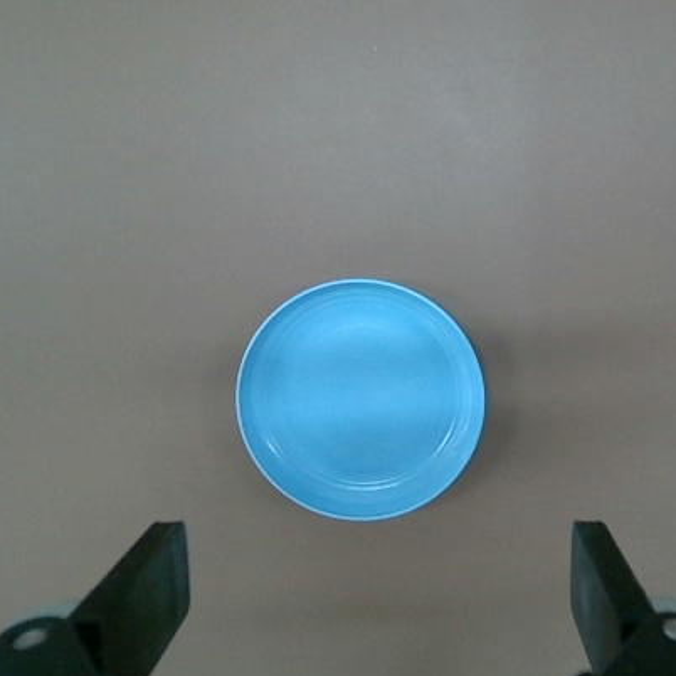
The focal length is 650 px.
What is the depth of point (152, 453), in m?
0.548
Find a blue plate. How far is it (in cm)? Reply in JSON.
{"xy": [359, 399], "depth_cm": 53.9}
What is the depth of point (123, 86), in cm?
51.3
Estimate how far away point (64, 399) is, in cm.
54.3
